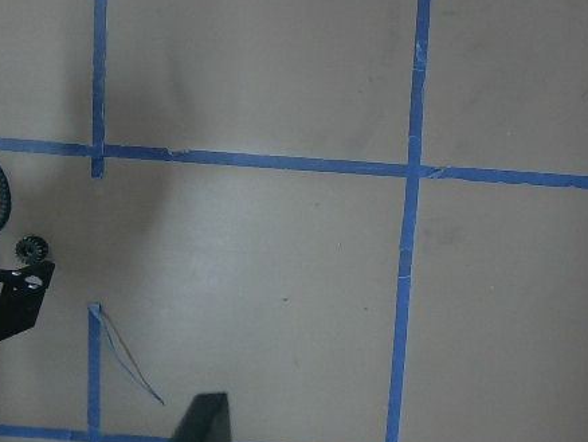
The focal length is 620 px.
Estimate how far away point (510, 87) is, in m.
0.472
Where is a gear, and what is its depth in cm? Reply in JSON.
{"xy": [31, 249], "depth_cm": 49.4}
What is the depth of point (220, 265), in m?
0.495
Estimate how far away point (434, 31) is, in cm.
46.8
